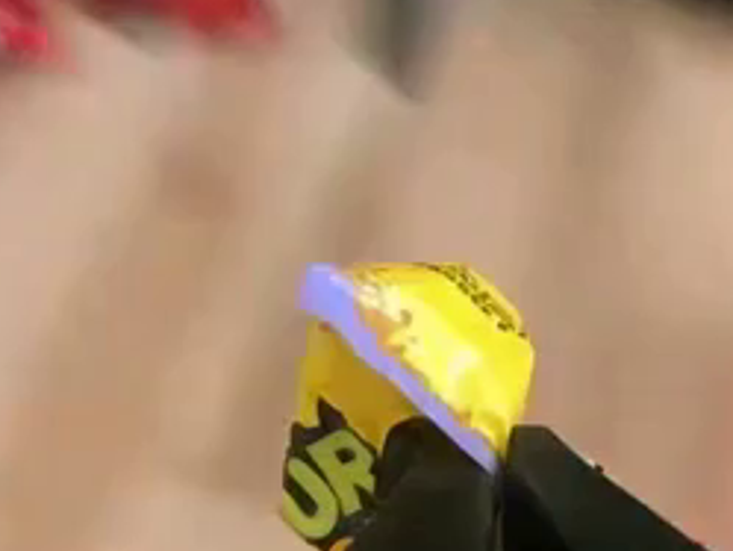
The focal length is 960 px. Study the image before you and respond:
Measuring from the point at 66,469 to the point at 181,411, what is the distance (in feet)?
0.113

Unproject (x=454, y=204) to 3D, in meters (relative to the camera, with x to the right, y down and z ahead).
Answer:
(0.031, -0.024, 0.333)

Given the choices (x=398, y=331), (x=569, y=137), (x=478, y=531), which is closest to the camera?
(x=478, y=531)

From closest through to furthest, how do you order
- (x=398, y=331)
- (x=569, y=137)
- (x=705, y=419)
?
(x=398, y=331)
(x=705, y=419)
(x=569, y=137)

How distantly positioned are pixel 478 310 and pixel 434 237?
213 millimetres

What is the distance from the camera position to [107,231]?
305 mm

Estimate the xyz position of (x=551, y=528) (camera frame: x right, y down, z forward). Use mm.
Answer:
(16, 22, 81)

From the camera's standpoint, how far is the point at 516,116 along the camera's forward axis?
361mm

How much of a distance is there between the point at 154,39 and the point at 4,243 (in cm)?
10.0

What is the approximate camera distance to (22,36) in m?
0.342

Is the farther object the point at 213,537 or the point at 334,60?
the point at 334,60

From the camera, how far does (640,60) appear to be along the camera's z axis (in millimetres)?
391

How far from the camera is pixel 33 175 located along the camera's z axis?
0.312 m

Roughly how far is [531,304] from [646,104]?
0.115 metres

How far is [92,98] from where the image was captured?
0.334 meters

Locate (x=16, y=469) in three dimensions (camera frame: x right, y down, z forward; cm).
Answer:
(-9.3, 5.2, 25.8)

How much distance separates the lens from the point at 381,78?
1.187ft

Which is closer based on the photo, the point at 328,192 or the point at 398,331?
the point at 398,331

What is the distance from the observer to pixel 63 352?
279 millimetres

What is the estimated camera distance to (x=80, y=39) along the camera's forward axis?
0.348 m

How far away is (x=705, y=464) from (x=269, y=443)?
0.135 metres

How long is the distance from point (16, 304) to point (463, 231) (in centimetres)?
14.4

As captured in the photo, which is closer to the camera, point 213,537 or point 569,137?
point 213,537
